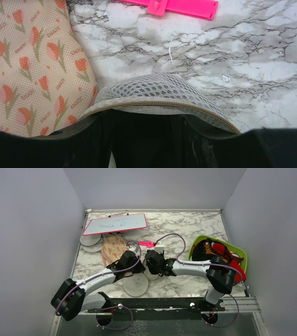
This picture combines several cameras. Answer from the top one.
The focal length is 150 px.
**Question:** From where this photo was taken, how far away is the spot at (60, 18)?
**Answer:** 23.0 cm from the camera.

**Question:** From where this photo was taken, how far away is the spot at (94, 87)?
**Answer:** 20.7 cm from the camera.

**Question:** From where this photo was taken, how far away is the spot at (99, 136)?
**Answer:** 9.5 cm from the camera.

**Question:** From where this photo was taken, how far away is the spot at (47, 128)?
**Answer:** 21.0 cm from the camera.

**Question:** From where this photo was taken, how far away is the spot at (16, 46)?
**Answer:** 24.0 cm from the camera.

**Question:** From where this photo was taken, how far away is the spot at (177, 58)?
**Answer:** 21.3 cm from the camera.

